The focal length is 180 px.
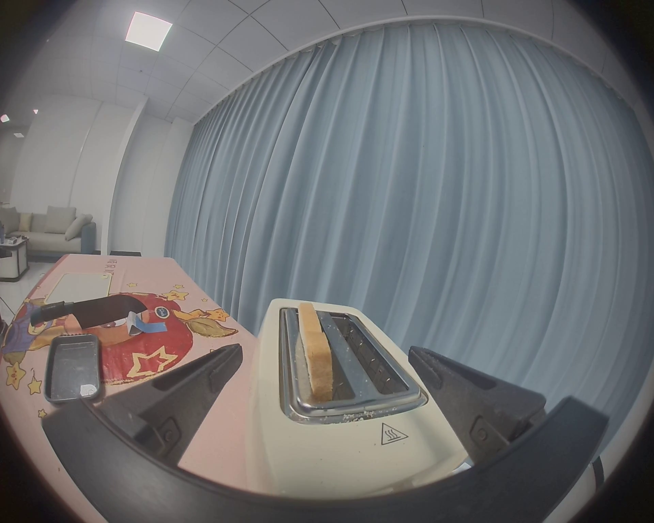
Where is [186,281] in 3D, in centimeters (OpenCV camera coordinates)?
(-51.8, 7.5, 54.9)

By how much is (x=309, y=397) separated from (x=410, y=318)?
64.4 cm

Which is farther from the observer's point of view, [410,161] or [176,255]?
[176,255]

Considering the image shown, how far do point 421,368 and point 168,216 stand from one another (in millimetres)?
4116

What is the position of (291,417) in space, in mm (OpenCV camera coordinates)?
(-17, 75, 67)

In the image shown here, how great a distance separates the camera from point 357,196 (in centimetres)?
76.4

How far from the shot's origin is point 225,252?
1339 mm

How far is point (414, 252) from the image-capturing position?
644 mm

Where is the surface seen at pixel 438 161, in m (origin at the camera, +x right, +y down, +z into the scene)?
(0.448, -0.398, 0.576)

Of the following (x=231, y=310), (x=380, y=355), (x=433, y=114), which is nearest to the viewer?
(x=380, y=355)

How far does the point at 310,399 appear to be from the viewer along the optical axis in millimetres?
81

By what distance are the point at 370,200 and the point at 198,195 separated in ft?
6.99

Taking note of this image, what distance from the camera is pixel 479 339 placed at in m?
0.49

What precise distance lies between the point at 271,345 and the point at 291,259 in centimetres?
91.1

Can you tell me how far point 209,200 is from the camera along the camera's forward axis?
160.3 cm

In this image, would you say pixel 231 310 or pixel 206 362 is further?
pixel 231 310

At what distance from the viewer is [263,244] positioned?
3.540ft

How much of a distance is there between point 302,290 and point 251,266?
422 millimetres

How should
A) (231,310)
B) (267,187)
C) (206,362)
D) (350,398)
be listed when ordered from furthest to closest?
(231,310) > (267,187) > (350,398) > (206,362)

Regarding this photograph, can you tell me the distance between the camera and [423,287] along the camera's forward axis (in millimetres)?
605

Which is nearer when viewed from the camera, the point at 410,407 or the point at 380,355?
the point at 410,407

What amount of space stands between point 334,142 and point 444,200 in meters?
0.63

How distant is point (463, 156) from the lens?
1.735 feet
